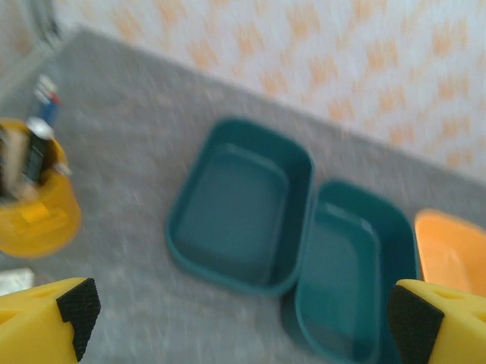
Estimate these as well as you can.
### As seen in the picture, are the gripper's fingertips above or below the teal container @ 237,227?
Below

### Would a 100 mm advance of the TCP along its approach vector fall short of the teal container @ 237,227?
Yes

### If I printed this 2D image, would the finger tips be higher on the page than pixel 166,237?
No

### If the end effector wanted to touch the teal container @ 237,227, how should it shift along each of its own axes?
Left: 8 mm / down: 168 mm / forward: 283 mm

